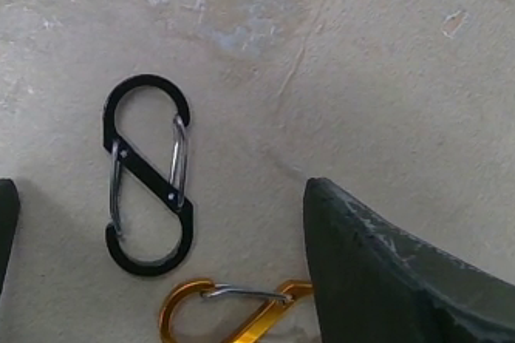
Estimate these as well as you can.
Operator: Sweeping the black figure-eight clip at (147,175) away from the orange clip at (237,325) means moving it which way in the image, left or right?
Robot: Left.
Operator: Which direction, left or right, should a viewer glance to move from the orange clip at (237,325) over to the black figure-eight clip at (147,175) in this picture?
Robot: Left.
